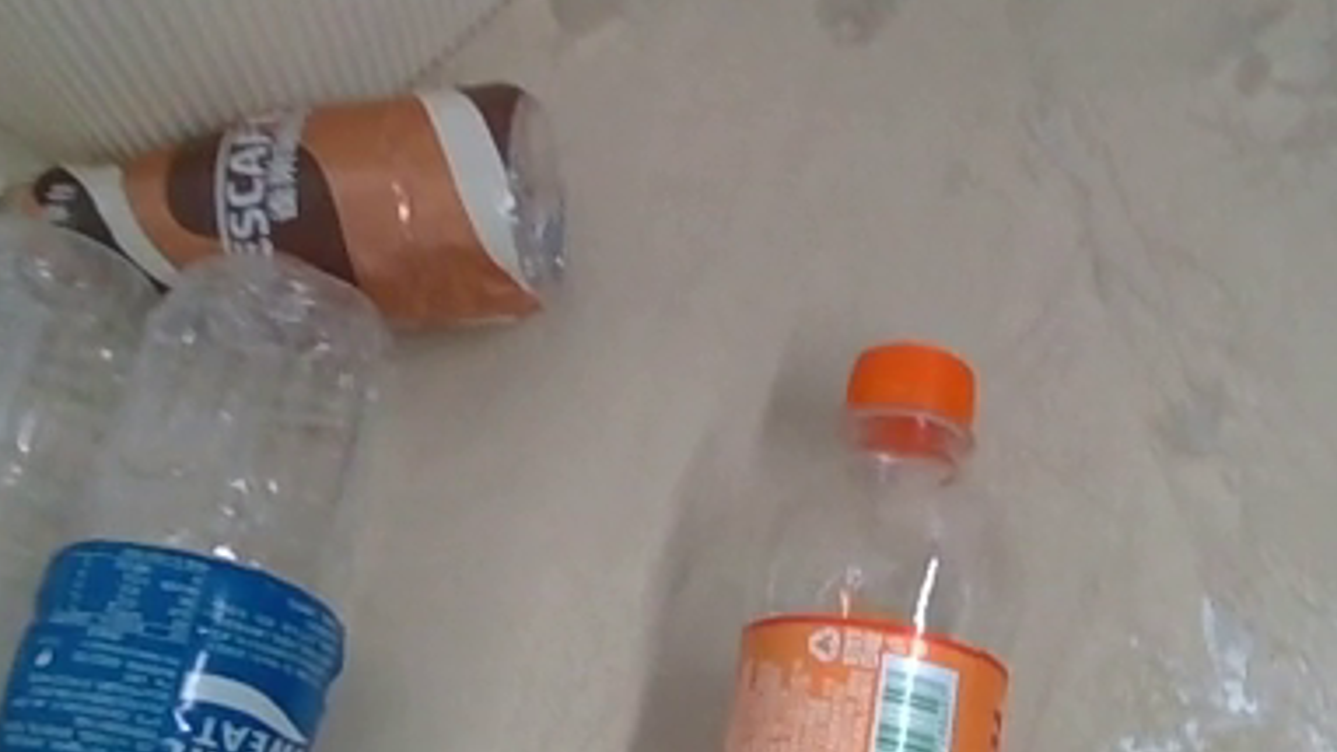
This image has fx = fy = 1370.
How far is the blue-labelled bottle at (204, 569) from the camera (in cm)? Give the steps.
Actual span ≈ 6.0 cm
Edge pixels: (76, 524), (337, 617)
Span in pixels = sqrt((337 - 76)^2 + (617 - 524)^2) = 277 px
Distance = focal length * actual span / span in pixels = 1370 * 6.0 / 277 = 29.7 cm
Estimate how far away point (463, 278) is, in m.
0.33
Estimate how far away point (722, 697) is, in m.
0.33
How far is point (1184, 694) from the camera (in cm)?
32.3
